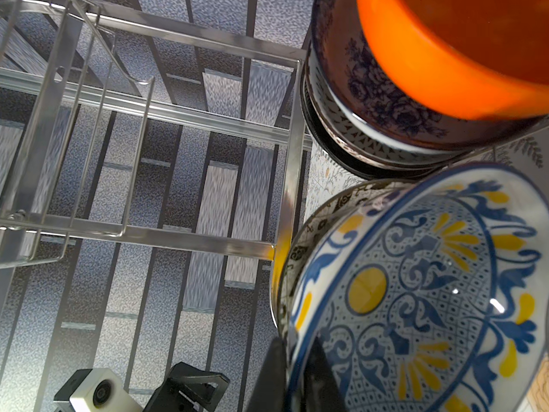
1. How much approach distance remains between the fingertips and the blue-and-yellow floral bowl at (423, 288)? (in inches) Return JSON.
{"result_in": 1.8}
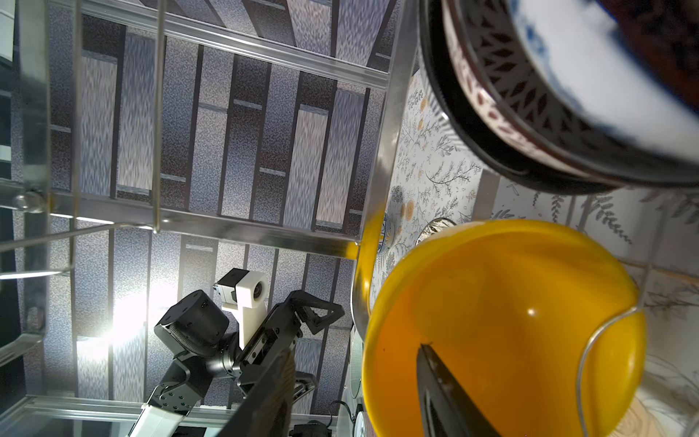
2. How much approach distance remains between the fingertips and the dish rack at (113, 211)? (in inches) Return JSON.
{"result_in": 2.6}
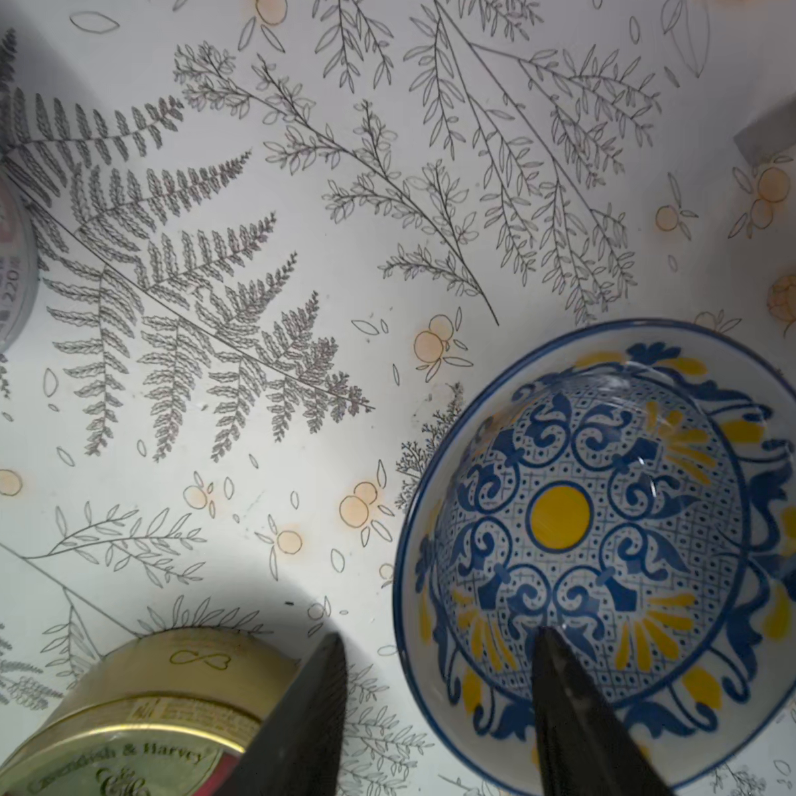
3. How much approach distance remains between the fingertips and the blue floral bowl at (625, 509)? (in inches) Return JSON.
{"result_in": 2.5}
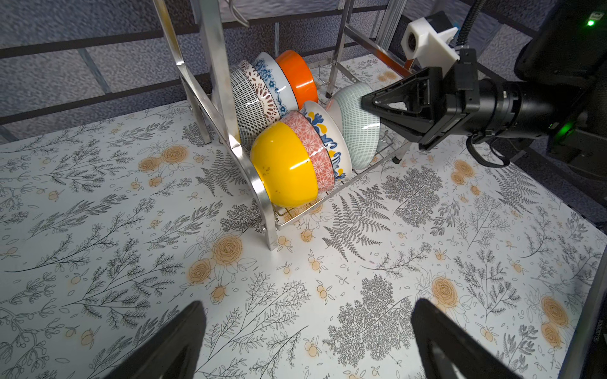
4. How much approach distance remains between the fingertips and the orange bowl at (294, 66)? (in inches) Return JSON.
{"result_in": 11.8}
